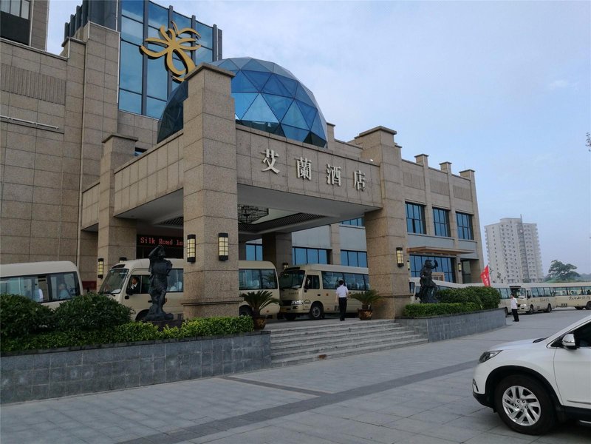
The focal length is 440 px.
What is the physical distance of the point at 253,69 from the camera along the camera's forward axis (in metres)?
16.8

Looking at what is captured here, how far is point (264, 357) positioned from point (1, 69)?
17.9m

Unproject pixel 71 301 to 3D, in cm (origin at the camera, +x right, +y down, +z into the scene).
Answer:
(-495, 175, 980)

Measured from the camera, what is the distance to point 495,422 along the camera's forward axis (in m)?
6.11

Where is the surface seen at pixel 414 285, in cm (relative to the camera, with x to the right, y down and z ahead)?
(743, 394, 2769)

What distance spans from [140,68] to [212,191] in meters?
16.1

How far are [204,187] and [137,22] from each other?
1835 centimetres

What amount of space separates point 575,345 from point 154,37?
2707 centimetres

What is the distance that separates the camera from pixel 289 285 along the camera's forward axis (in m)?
21.6

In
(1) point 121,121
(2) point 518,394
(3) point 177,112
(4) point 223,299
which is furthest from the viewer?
(1) point 121,121

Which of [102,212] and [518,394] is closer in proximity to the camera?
[518,394]

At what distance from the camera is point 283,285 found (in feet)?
71.8

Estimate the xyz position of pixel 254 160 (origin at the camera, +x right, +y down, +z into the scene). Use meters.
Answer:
(-1.31, -1.95, 14.23)

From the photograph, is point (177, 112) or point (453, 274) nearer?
point (177, 112)

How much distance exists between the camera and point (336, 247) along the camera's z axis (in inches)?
1228

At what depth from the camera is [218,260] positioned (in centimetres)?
1251

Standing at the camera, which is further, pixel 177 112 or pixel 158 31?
pixel 158 31

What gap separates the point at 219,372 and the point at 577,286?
132 ft

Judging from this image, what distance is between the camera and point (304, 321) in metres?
20.1

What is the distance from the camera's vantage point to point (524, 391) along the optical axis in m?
5.73

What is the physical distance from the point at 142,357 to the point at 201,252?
3339mm

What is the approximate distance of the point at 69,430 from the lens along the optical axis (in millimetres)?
6504

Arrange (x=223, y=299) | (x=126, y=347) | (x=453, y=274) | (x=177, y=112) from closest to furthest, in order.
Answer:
(x=126, y=347) < (x=223, y=299) < (x=177, y=112) < (x=453, y=274)
